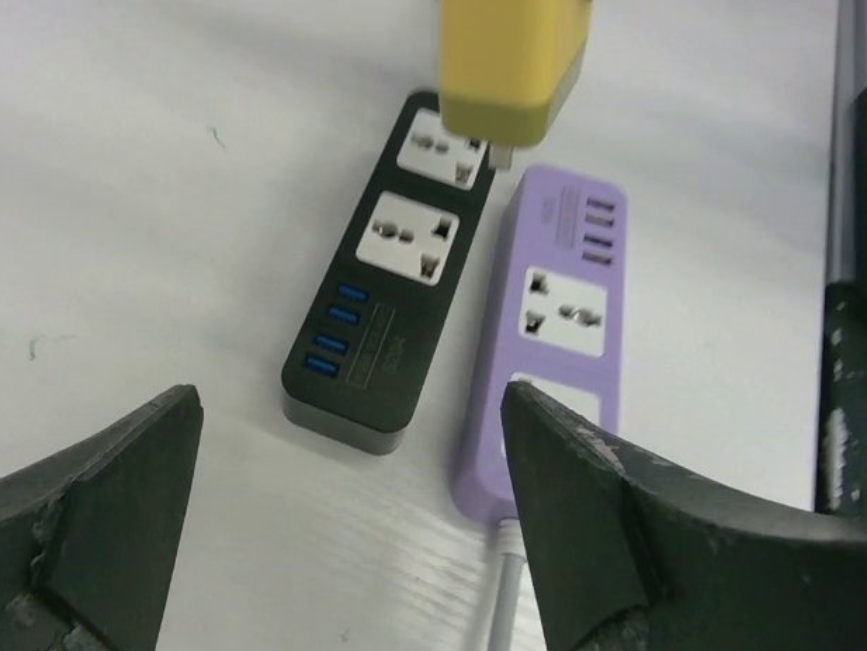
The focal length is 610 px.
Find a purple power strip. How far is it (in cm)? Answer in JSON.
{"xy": [550, 345], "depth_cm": 23.0}
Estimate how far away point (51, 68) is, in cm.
31.8
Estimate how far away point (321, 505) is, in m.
0.220
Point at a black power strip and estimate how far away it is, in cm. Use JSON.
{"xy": [360, 356], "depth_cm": 21.7}
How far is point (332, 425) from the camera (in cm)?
21.9
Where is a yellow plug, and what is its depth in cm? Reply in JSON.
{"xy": [513, 21], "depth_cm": 12.3}
